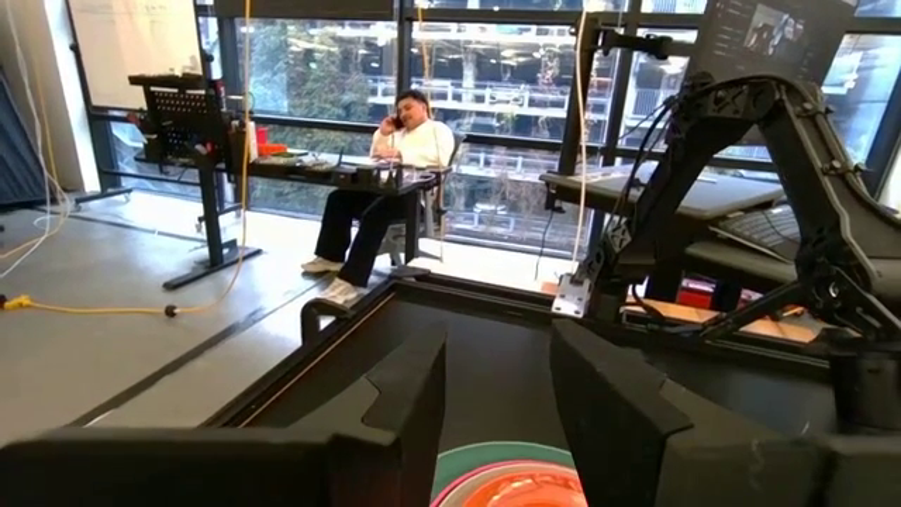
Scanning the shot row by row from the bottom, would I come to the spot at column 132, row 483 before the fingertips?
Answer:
Yes.
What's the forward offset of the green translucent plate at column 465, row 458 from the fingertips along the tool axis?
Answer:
22.2 centimeters from the fingertips.
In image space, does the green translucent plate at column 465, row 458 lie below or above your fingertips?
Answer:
In the photo, the green translucent plate at column 465, row 458 is below the fingertips.
